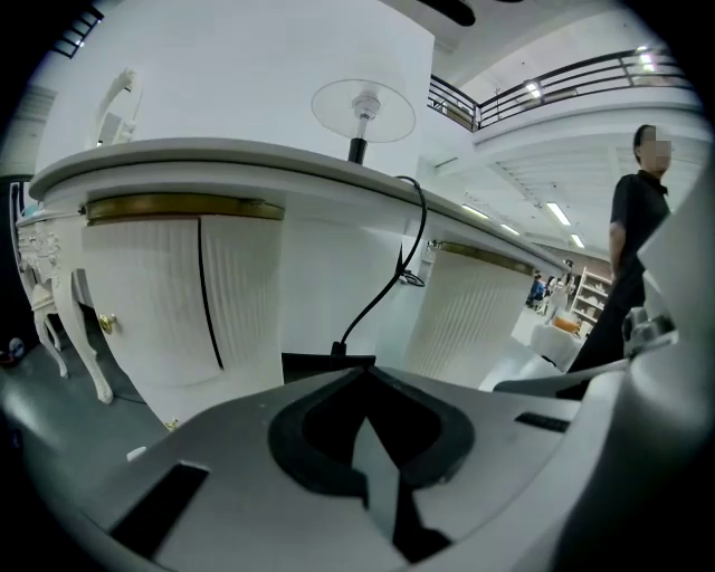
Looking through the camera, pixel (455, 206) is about 149 mm away.
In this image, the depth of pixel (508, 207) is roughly 3446 mm.
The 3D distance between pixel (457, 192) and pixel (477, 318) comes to 4392 mm.
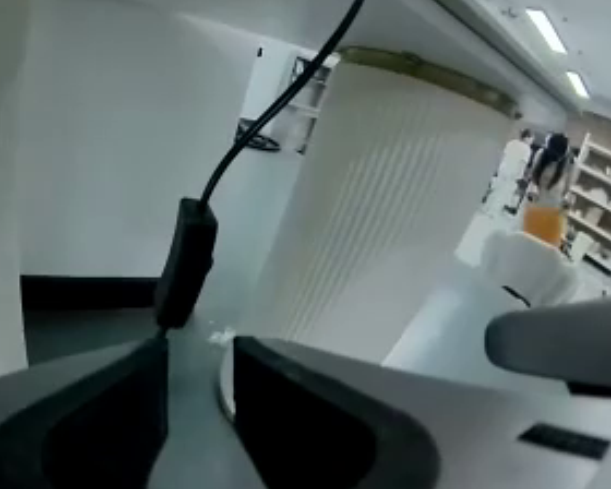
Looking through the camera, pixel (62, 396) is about 62 mm away.
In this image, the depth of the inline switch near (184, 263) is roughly 129 mm.
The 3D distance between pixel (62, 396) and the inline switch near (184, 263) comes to 74 mm.
